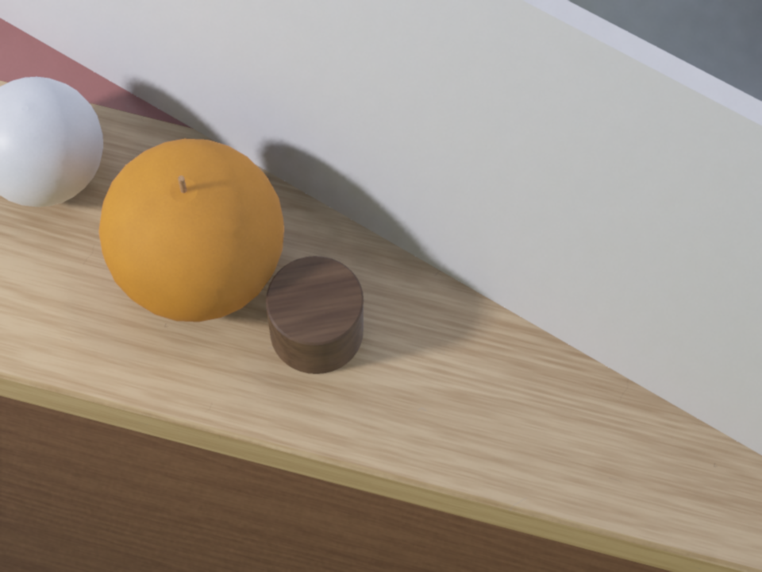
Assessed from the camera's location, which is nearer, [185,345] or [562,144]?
[562,144]

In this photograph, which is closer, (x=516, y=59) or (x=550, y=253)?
(x=516, y=59)

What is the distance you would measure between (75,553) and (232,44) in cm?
98.3

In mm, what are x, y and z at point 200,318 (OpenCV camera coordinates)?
(-75, 13, 648)

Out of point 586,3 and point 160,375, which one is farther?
point 586,3

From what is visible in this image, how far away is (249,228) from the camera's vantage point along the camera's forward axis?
0.632m

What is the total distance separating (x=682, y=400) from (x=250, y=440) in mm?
184

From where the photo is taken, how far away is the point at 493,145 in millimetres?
574

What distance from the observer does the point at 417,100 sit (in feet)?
1.899

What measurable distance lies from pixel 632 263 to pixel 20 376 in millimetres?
267

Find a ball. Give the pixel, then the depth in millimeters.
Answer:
(46, 141), 658 millimeters

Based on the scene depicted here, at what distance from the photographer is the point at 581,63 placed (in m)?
0.498

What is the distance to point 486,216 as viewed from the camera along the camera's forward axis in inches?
24.54

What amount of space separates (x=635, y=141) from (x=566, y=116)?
2.6 centimetres

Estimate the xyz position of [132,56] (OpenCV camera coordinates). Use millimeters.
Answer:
(-110, -102, 693)

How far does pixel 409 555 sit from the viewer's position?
4.974ft

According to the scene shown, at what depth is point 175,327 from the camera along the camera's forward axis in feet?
2.229

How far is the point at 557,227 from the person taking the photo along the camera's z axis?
597 millimetres
